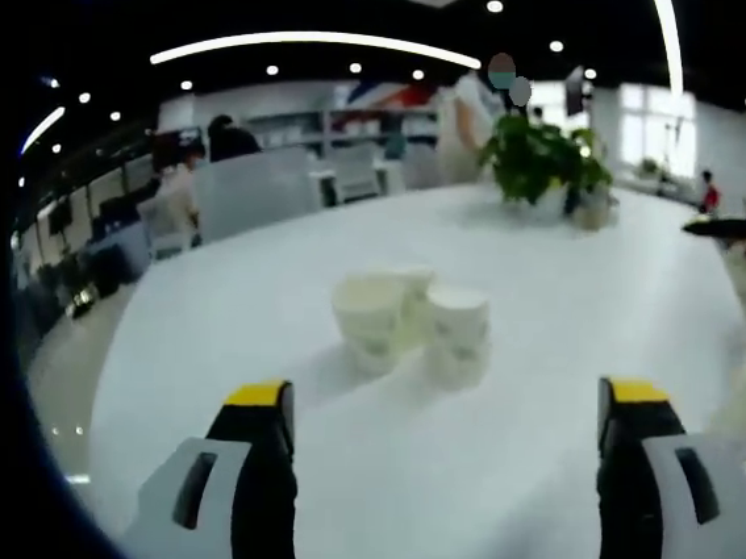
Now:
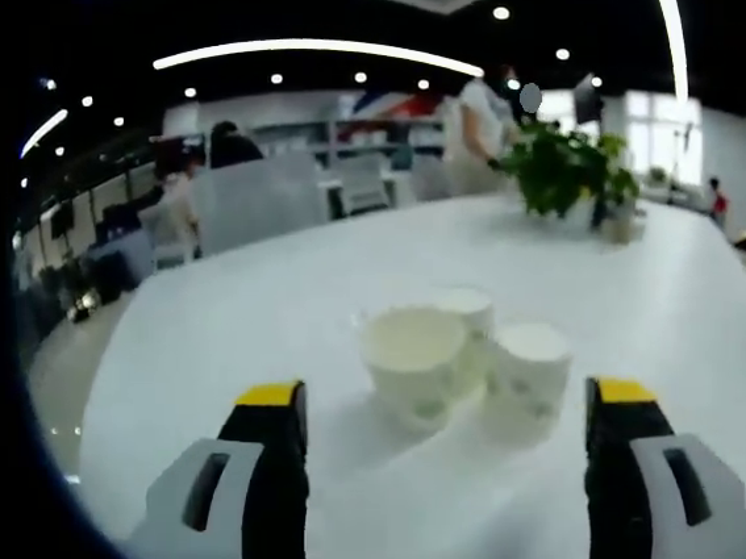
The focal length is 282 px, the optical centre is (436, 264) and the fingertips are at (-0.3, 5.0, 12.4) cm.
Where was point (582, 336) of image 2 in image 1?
[548, 320]
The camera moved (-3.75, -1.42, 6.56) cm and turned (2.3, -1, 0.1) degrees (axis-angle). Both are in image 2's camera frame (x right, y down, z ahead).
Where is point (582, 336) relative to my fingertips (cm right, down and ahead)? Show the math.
Same point in image 1: (548, 320)
Lens distortion: too large to triangulate
Depth ≈ 29.3 cm
Right of the camera ≈ 17.3 cm
Down from the camera ≈ 8.5 cm
Offset = (right, down, depth) − fingertips = (17.3, 8.5, 29.3) − (-0.3, 5.0, 12.4) = (17.6, 3.5, 16.9) cm
Between the fingers? no
